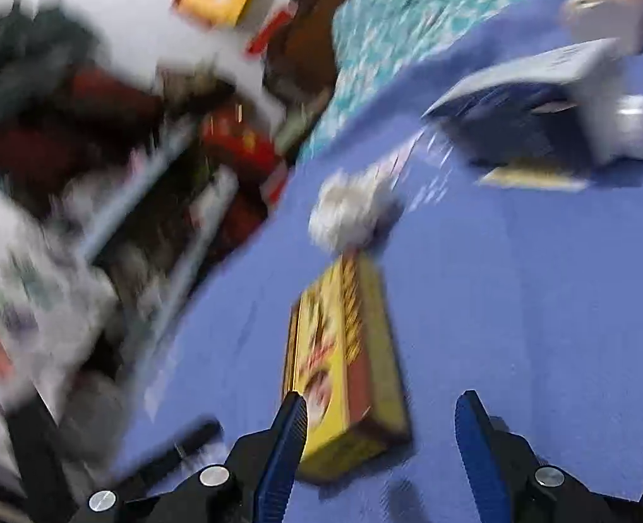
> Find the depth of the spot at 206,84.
About 75.3 inches.
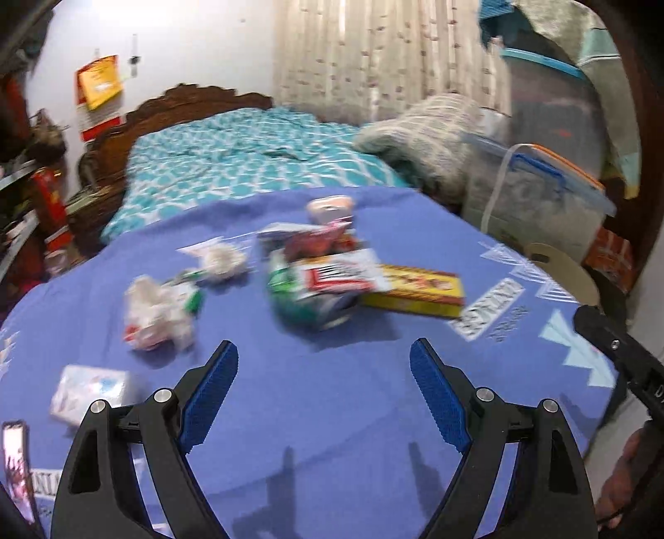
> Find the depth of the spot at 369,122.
About 56.4 inches.
